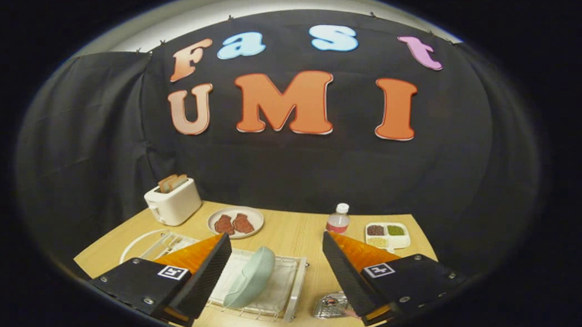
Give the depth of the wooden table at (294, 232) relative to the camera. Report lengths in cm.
around 54.4 cm

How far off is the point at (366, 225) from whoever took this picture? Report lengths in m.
around 0.561 m

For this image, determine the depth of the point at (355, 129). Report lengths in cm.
around 54.7 cm

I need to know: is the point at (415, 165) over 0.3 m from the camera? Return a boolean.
true

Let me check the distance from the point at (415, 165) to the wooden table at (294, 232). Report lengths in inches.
around 19.9 in

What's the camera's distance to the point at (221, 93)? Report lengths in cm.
around 58.2 cm

